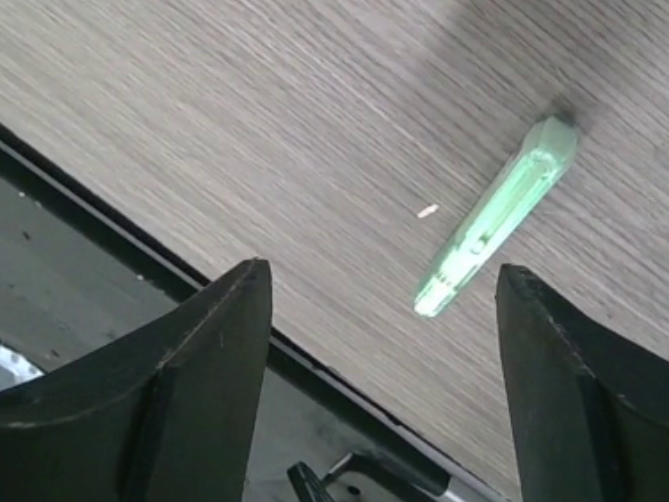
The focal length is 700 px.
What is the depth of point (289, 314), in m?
0.289
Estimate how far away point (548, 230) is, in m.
0.230
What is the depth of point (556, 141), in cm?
19.3
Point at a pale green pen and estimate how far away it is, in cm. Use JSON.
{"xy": [531, 171], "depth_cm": 19.2}
